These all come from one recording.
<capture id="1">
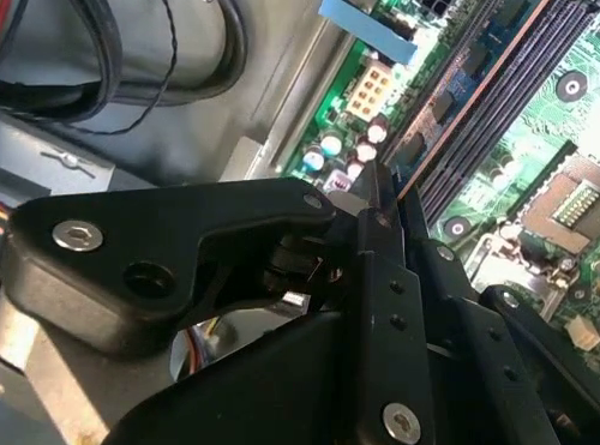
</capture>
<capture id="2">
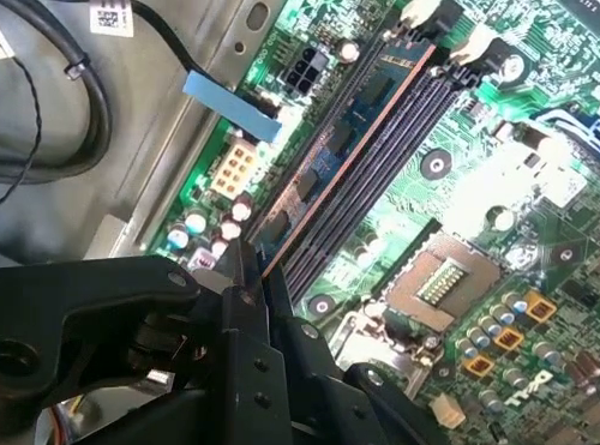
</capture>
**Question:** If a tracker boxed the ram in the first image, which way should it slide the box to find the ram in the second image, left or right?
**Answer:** left

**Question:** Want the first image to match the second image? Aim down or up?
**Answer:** up

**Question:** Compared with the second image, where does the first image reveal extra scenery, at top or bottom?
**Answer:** bottom

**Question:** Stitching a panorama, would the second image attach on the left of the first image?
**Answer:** no

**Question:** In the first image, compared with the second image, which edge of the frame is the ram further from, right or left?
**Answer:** left

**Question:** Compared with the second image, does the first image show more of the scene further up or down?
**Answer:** down

